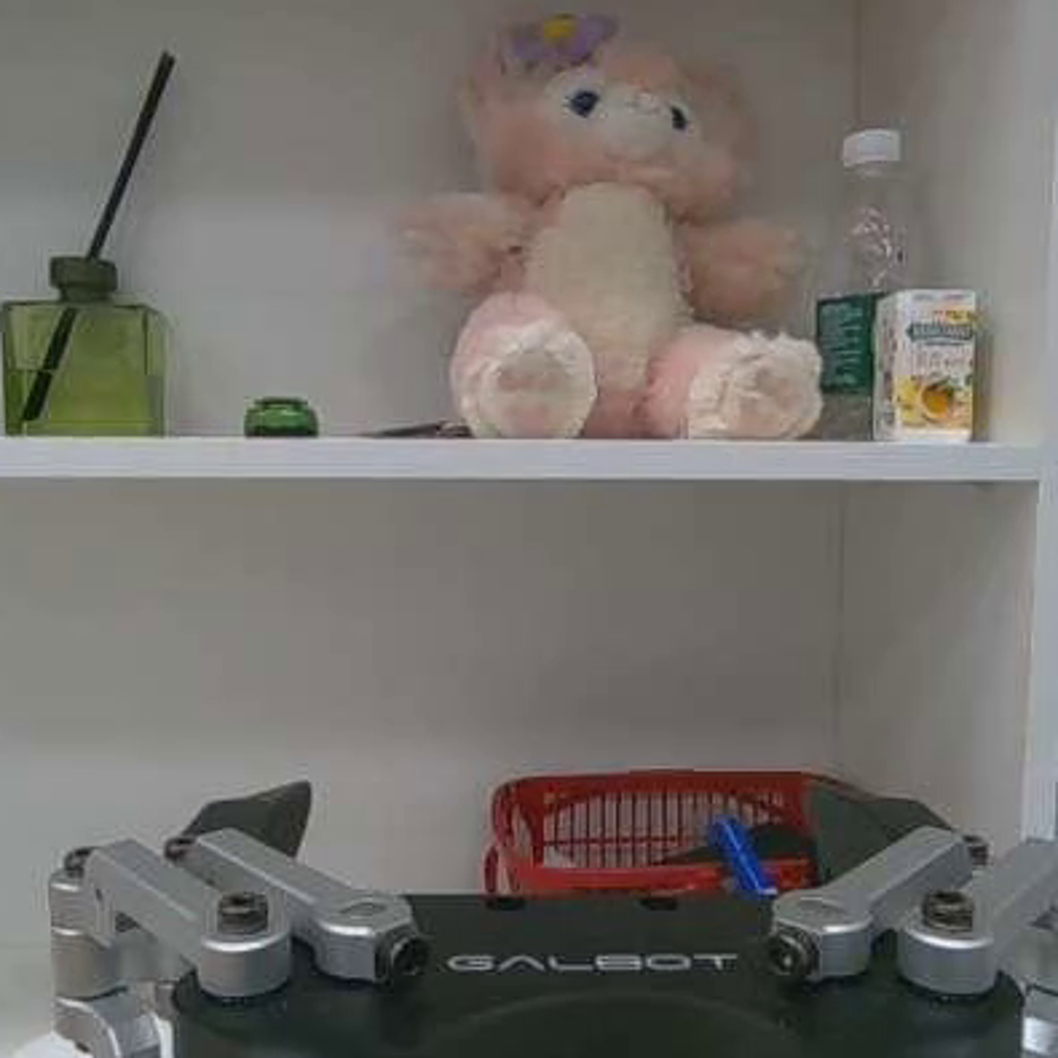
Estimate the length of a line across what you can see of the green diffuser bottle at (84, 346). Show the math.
Actual size ~ 9.8 cm
Edge pixels: (4, 346), (164, 346)
Size in pixels = 164 - 4 = 160 px
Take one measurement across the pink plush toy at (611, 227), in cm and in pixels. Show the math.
Actual size ~ 22.0 cm
Edge pixels: (405, 227), (772, 227)
Size in pixels = 772 - 405 = 367 px
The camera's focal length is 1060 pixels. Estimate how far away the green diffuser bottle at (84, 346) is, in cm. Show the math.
Depth = focal length * actual size / size in pixels = 1060 * 9.8 / 160 = 64.9 cm
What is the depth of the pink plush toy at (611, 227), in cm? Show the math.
Depth = focal length * actual size / size in pixels = 1060 * 22.0 / 367 = 63.5 cm
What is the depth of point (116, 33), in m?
0.679
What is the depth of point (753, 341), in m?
0.537
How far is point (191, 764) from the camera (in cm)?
73.0
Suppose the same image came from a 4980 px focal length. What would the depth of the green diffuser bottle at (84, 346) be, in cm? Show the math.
Depth = focal length * actual size / size in pixels = 4980 * 9.8 / 160 = 305.0 cm
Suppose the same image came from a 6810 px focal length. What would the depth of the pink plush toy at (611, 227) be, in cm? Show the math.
Depth = focal length * actual size / size in pixels = 6810 * 22.0 / 367 = 408.2 cm
